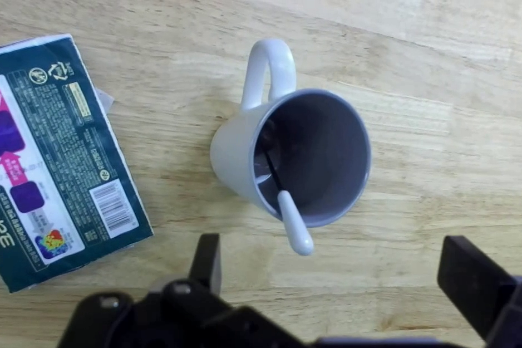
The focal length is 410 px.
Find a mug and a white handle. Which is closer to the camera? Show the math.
Mug: at (301, 128), depth ≈ 32.5 cm
White handle: at (269, 53), depth ≈ 25.7 cm
Compare the depths: 25.7 < 32.5
Closer to the camera: white handle
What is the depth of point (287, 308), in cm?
40.7
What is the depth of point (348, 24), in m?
0.384
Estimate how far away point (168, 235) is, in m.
0.355
